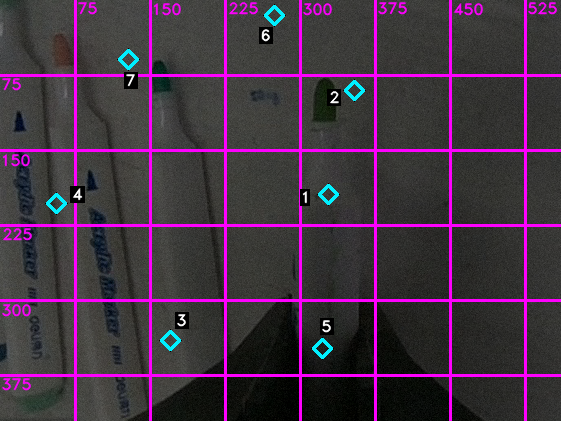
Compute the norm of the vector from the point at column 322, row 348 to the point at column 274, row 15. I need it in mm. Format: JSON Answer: {"answer_mm": 72}
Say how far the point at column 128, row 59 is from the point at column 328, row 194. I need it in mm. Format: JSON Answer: {"answer_mm": 66}
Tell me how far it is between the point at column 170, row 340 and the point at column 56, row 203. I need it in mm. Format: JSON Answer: {"answer_mm": 46}
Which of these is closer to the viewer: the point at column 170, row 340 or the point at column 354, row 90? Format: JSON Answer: {"answer": "point at column 354, row 90"}
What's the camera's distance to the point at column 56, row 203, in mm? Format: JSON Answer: {"answer_mm": 172}
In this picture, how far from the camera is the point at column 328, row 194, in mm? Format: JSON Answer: {"answer_mm": 118}
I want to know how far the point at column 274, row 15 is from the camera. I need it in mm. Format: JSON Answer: {"answer_mm": 141}
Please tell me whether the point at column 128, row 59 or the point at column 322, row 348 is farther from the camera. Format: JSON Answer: {"answer": "point at column 128, row 59"}
